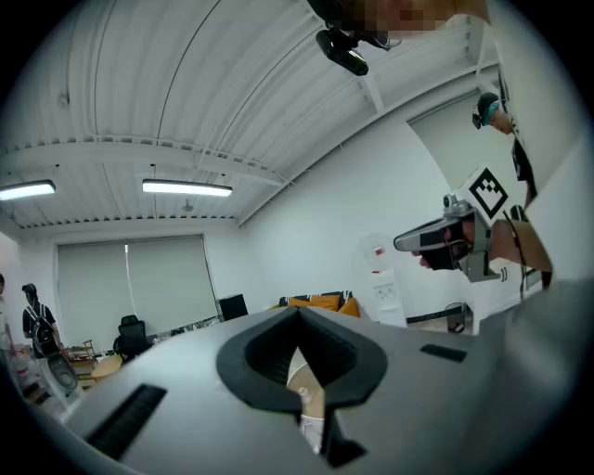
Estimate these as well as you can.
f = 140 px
how far the spot at (368, 146) from the spot at (298, 176)
[cm]
136 cm
Is the spot at (248, 262) further away from the camera than the spot at (188, 216)? Reply YES or NO.
YES
What's the distance to the spot at (238, 198) from the camera position? [cm]
294 cm
So is the spot at (180, 190) further from the camera than 300 cm, would you say? Reply YES or NO.
NO
The spot at (241, 220) closer than the spot at (298, 176)? Reply YES or NO.
NO
What is the direct line distance between the spot at (248, 262) and the spot at (238, 198)? [cm]
177 cm
What distance is the spot at (368, 146) from the camera at? [cm]
173 cm
